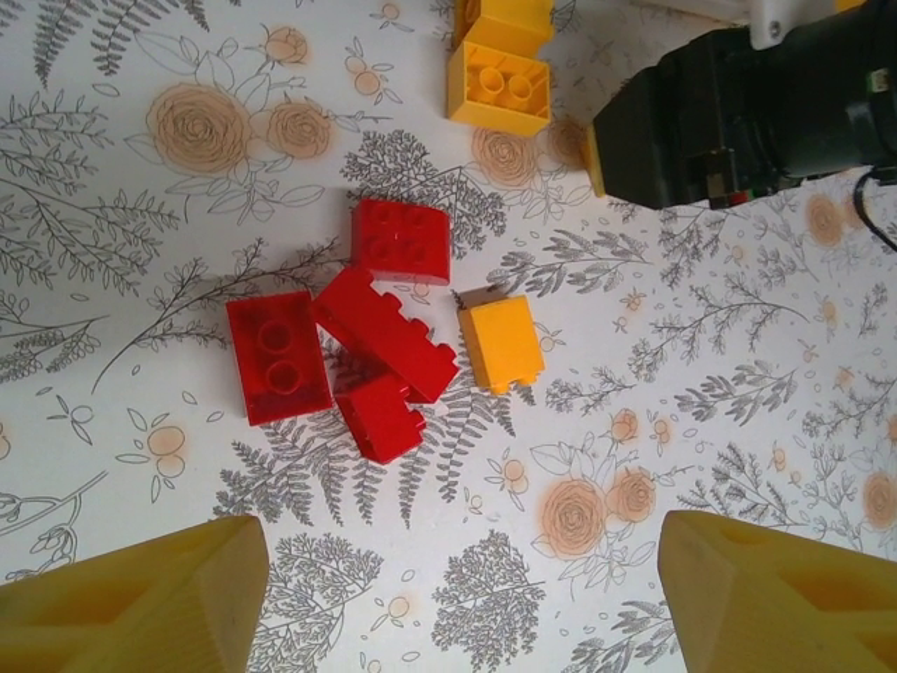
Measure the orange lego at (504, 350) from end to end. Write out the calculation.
Actual span ~ 3.8 cm
Opposite edges: (491, 304), (513, 382)
Apparent span = sqrt((513 - 491)**2 + (382 - 304)**2) = 81 px
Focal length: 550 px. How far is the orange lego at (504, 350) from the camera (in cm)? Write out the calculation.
Depth = focal length * actual span / apparent span = 550 * 3.8 / 81 = 25.8 cm
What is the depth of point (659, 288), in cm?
32.1
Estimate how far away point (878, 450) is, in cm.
38.7
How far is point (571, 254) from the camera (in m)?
0.298
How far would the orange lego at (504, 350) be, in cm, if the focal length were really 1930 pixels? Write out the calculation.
Depth = focal length * actual span / apparent span = 1930 * 3.8 / 81 = 90.5 cm
